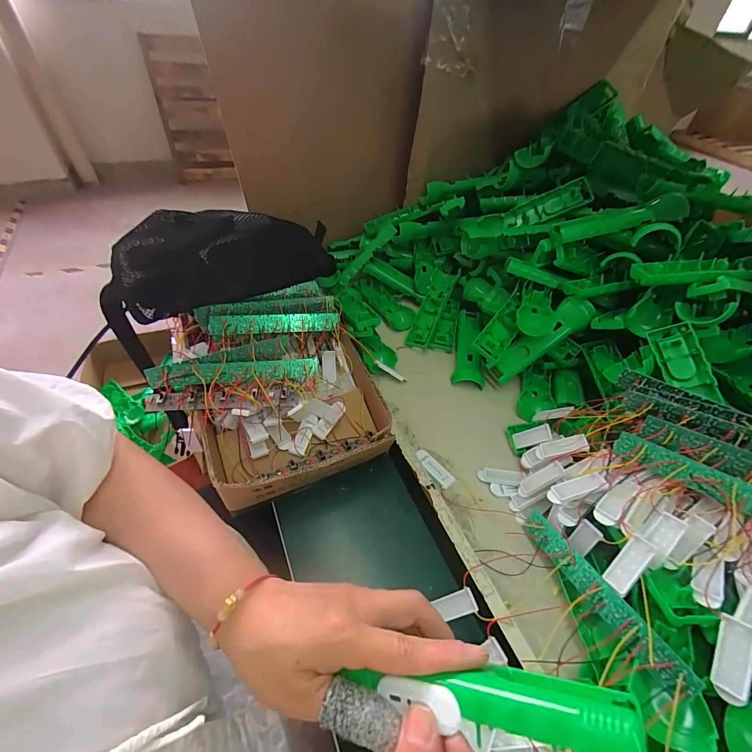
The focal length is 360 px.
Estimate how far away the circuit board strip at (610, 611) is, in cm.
32.7
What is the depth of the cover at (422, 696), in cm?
18.8
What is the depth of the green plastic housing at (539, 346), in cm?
49.6
